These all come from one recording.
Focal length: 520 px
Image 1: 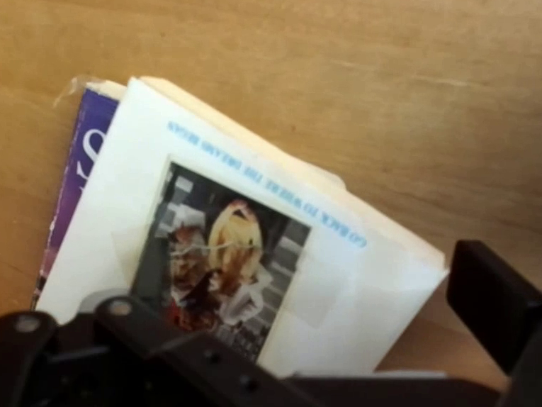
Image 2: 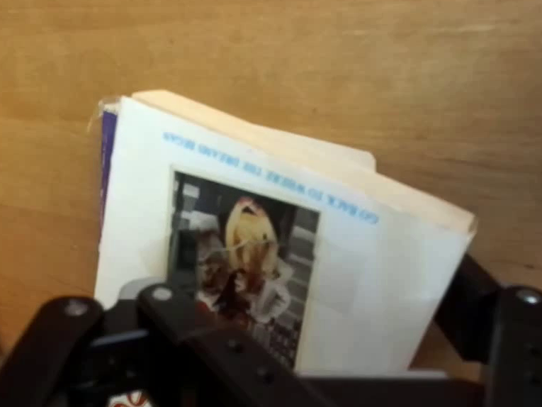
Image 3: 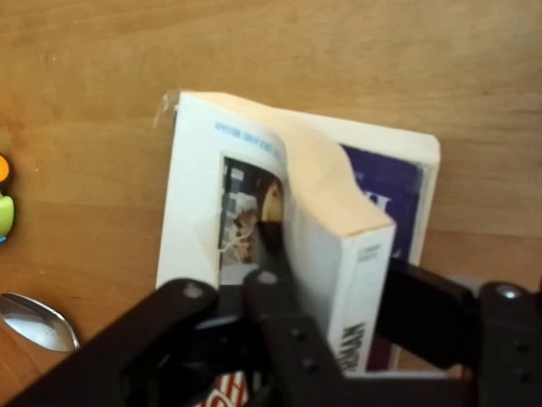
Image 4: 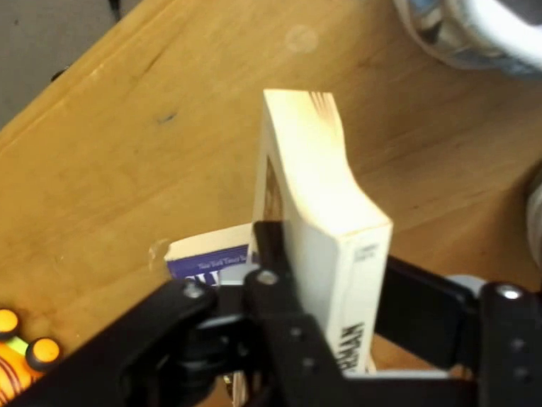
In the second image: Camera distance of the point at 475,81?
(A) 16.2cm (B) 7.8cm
(A)

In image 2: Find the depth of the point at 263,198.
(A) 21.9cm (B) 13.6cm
(B)

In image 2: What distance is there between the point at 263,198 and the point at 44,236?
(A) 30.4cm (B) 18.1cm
(B)

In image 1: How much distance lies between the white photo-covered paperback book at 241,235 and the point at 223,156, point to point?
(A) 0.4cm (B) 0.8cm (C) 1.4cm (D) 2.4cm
(D)

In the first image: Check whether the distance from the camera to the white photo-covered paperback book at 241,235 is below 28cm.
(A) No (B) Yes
(B)

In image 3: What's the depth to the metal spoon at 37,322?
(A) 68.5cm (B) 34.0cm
(B)

